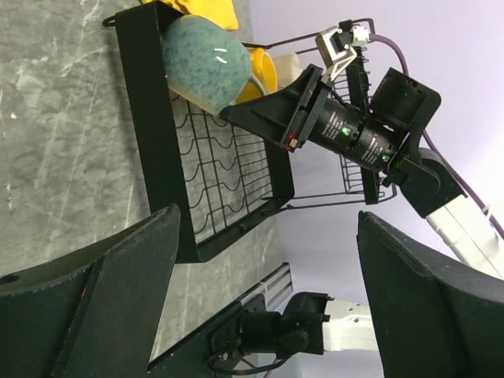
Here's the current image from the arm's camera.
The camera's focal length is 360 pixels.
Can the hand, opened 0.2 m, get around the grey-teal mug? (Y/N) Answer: Y.
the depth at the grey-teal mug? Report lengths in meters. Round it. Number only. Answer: 0.38
